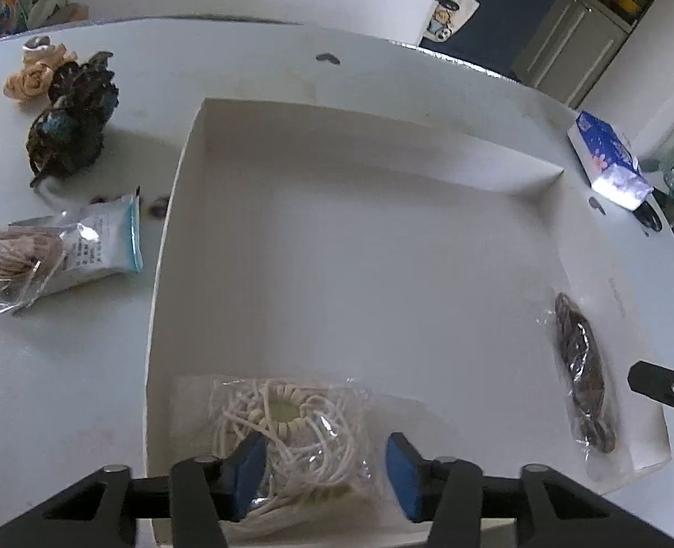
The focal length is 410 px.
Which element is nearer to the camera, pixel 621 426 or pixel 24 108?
pixel 621 426

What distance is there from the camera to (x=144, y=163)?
28.2 centimetres

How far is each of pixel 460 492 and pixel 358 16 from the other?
1397mm

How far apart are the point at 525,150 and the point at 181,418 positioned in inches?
17.53

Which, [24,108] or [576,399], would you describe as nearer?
[576,399]

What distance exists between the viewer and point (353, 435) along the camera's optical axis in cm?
17.8

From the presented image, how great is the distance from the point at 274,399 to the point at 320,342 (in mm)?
58

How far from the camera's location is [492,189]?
14.06 inches

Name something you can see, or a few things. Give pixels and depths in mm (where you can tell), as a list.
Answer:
- shallow white box [327,135]: 302 mm
- brown cord bag [581,373]

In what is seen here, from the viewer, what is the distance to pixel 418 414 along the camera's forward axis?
0.223 metres

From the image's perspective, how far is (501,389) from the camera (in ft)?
0.808

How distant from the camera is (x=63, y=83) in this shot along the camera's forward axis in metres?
0.233

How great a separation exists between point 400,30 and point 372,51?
3.046 ft

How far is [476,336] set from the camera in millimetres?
264

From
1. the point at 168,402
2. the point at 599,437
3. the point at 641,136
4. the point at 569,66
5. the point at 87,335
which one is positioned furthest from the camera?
the point at 569,66

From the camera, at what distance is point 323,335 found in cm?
23.6

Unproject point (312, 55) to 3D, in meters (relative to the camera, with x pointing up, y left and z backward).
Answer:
(0.255, 0.026, -0.430)

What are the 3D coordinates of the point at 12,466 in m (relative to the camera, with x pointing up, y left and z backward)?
(-0.092, 0.172, -0.149)
